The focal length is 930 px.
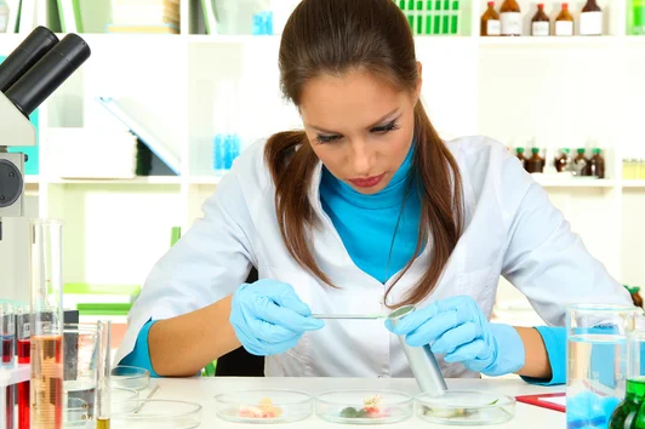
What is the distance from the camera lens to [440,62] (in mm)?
3272

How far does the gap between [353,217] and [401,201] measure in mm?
97

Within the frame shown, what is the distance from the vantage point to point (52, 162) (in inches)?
125

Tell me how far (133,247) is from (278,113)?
73 cm

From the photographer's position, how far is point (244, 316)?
1.38m

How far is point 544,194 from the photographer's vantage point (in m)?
1.79

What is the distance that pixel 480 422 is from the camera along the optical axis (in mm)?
1163

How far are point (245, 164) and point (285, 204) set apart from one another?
15 centimetres

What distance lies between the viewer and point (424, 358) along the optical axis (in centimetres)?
132

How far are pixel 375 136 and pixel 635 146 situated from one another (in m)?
2.14

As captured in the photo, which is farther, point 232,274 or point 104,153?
point 104,153

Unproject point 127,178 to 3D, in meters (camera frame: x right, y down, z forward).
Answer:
(-0.66, -0.12, 3.17)

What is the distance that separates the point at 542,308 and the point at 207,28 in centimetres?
191

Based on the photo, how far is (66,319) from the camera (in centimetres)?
123

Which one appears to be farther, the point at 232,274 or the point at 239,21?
the point at 239,21

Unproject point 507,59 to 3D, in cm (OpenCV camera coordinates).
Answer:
(67, -56, 337)

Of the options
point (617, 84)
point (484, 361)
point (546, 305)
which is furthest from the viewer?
point (617, 84)

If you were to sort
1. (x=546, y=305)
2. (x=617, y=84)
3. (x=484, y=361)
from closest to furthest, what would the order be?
1. (x=484, y=361)
2. (x=546, y=305)
3. (x=617, y=84)

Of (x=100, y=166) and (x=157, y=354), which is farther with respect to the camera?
(x=100, y=166)

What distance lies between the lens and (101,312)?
10.5 feet

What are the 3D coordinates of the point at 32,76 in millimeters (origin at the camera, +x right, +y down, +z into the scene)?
(-334, -158, 1076)

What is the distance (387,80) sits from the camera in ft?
4.91

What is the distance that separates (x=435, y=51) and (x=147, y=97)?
106 cm
